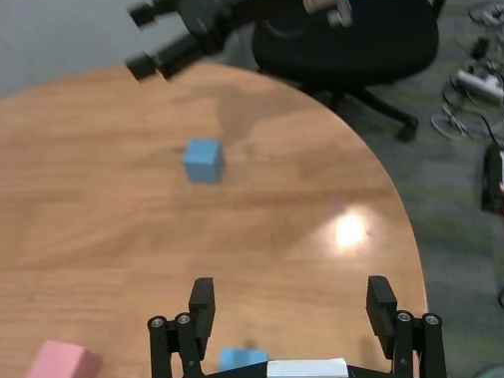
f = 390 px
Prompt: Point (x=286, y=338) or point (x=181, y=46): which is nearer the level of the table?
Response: point (x=286, y=338)

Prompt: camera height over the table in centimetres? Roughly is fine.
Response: 29

